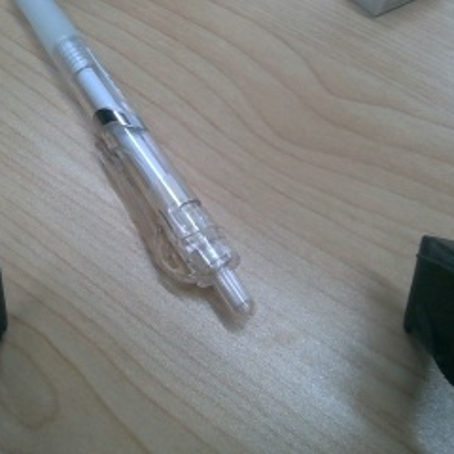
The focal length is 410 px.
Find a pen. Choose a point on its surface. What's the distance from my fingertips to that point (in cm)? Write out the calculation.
Where the fingertips would meet: pixel (199, 258), depth: about 11.2 cm
Pen: pixel (146, 180), depth: about 10.5 cm
Forward = object depth - fingertip depth = 10.5 - 11.2 = -0.7 cm
Right of the fingertips: about -1.4 cm
Down from the fingertips: about -2.0 cm
Distance = sqrt(forward^2 + right^2 + down^2) = sqrt((-0.7)^2 + (-1.4)^2 + (-2.0)^2) = 2.5 cm
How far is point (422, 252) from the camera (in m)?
0.079
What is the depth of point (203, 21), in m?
0.144
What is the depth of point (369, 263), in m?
0.103
